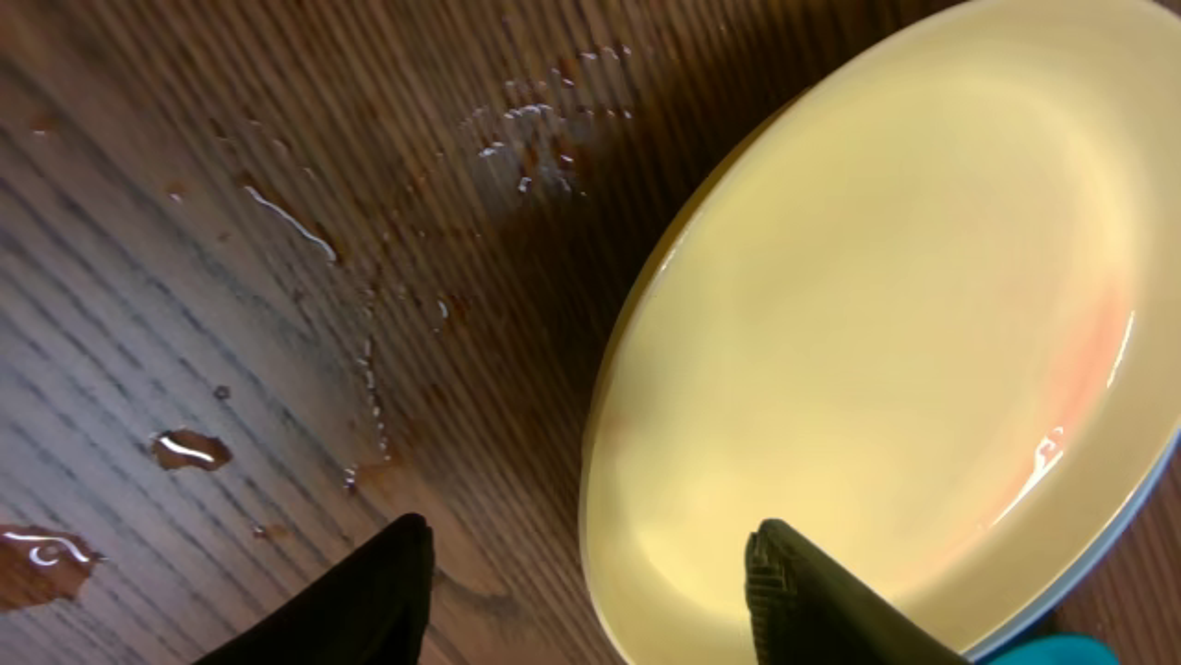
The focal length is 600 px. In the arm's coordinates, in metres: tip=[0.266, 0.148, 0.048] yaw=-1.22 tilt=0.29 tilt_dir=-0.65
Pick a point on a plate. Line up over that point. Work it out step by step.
Plate: at (892, 366)
Where the gripper would land: (531, 401)
Error right in the picture ≈ 0.099 m
Error up in the picture ≈ 0.004 m
Picture right, in the arm's axes = (cos(yaw), sin(yaw)) = (cos(-1.22), sin(-1.22)) = (0.344, -0.939)
Picture up, in the arm's axes = (-sin(yaw), cos(yaw)) = (0.939, 0.344)
Move = error right × picture right + error up × picture up = 0.099 × (0.344, -0.939) + 0.004 × (0.939, 0.344) = (0.038, -0.092) m
Target = tip + move = (0.266, 0.148) + (0.038, -0.092) = (0.304, 0.056) m
Length of the move = √(0.038² + (-0.092)²) = 0.100 m
Lined up before moving (within 0.02 m)? 0.100 ≥ 0.02, so no
